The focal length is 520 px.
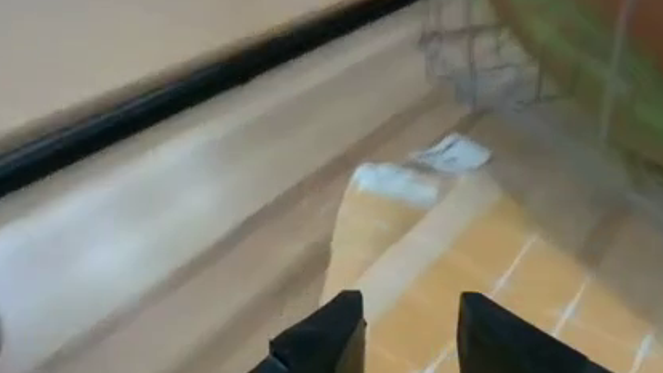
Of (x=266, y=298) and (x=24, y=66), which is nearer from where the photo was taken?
(x=266, y=298)

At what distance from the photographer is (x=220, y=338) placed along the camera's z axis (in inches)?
8.97

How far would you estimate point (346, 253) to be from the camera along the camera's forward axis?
9.77 inches

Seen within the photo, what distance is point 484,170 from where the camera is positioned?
32.5 centimetres

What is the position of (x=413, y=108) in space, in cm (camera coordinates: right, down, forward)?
(6.4, -6.0, 40.7)

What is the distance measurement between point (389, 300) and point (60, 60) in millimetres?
474

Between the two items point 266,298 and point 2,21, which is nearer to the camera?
point 266,298

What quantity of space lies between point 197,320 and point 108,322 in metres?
0.042

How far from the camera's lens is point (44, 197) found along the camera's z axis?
1.076ft

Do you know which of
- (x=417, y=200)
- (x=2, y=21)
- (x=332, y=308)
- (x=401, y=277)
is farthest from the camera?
(x=2, y=21)

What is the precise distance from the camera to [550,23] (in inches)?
11.76

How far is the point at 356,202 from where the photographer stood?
285mm

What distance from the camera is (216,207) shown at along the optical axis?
1.022 ft

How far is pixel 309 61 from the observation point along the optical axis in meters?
0.499

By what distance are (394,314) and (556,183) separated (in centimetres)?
16.1

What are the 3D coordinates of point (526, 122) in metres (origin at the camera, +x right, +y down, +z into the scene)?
(0.142, -0.046, 0.377)

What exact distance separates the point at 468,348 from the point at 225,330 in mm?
162
